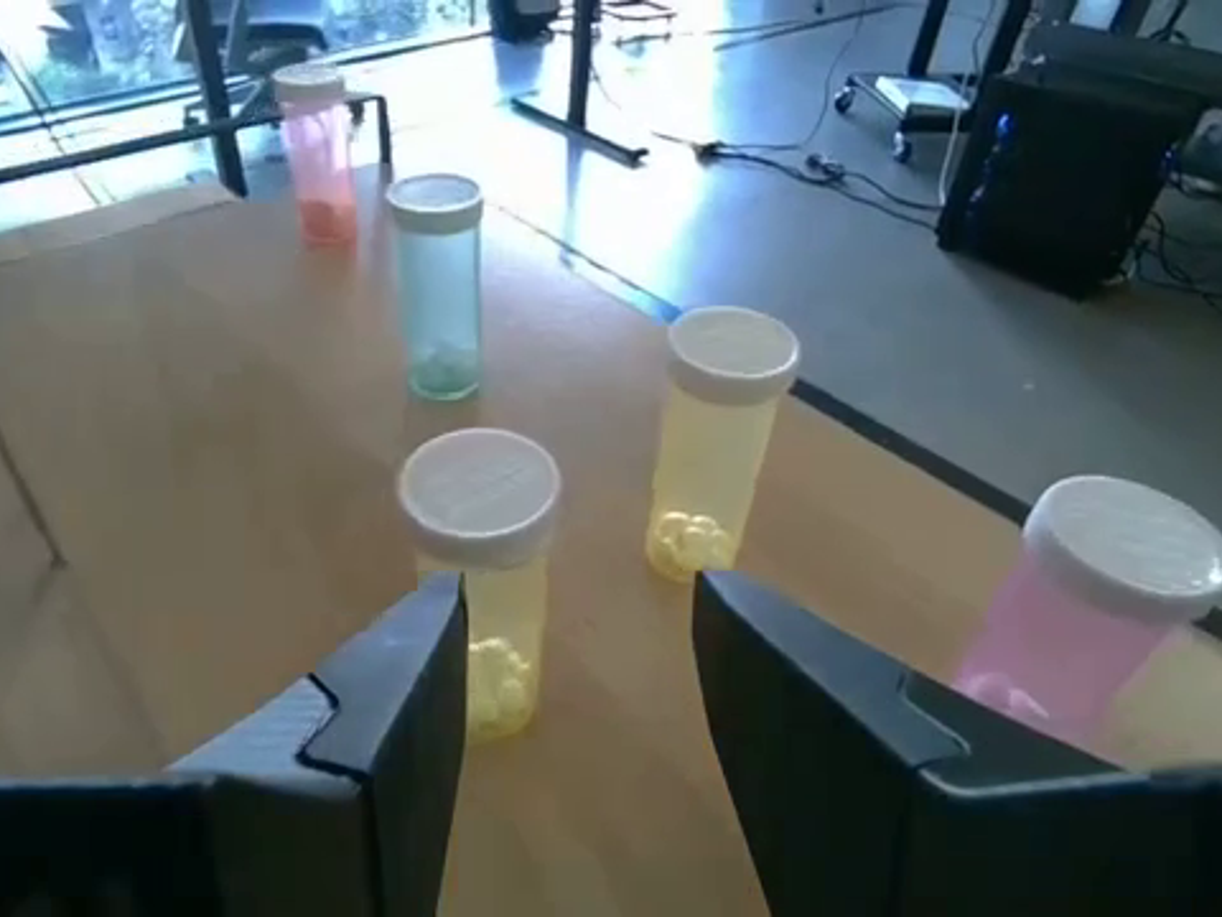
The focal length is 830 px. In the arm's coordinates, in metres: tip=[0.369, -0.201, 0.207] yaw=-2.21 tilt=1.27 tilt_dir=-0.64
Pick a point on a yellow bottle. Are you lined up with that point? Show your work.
Yellow bottle: at (734, 347)
Going straight down, the gripper lands at: (572, 858)
Gap right in the image ≈ 0.033 m
Gap up in the image ≈ 0.069 m
Image right, in the arm's axes = (cos(yaw), sin(yaw)) = (cos(-2.21), sin(-2.21)) = (-0.597, -0.803)
Image up, in the arm's axes = (-sin(yaw), cos(yaw)) = (0.803, -0.597)
Move = gap right × image right + gap up × image up = 0.033 × (-0.597, -0.803) + 0.069 × (0.803, -0.597) = (0.036, -0.068) m
Goal = tip + move = (0.369, -0.201) + (0.036, -0.068) = (0.405, -0.269) m
Length of the move = √(0.036² + (-0.068)²) = 0.077 m
Lined up (within 0.02 m)? 0.077 ≥ 0.02, so no
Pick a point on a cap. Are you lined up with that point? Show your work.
Cap: at (479, 480)
Going straight down, the gripper lands at: (572, 858)
Gap right in the image ≈ -0.017 m
Gap up in the image ≈ 0.032 m
Image right, in the arm's axes = (cos(yaw), sin(yaw)) = (cos(-2.21), sin(-2.21)) = (-0.597, -0.803)
Image up, in the arm's axes = (-sin(yaw), cos(yaw)) = (0.803, -0.597)
Move = gap right × image right + gap up × image up = -0.017 × (-0.597, -0.803) + 0.032 × (0.803, -0.597) = (0.036, -0.005) m
Goal = tip + move = (0.369, -0.201) + (0.036, -0.005) = (0.405, -0.206) m
Length of the move = √(0.036² + (-0.005)²) = 0.036 m
Lined up (within 0.02 m)? 0.036 ≥ 0.02, so no
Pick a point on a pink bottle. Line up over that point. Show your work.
Pink bottle: at (309, 85)
Going straight down, the gripper lands at: (572, 858)
Gap right in the image ≈ -0.085 m
Gap up in the image ≈ 0.240 m
Image right, in the arm's axes = (cos(yaw), sin(yaw)) = (cos(-2.21), sin(-2.21)) = (-0.597, -0.803)
Image up, in the arm's axes = (-sin(yaw), cos(yaw)) = (0.803, -0.597)
Move = gap right × image right + gap up × image up = -0.085 × (-0.597, -0.803) + 0.240 × (0.803, -0.597) = (0.243, -0.075) m
Goal = tip + move = (0.369, -0.201) + (0.243, -0.075) = (0.612, -0.276) m
Length of the move = √(0.243² + (-0.075)²) = 0.254 m
Lined up before the move (within 0.02 m)? 0.254 ≥ 0.02, so no
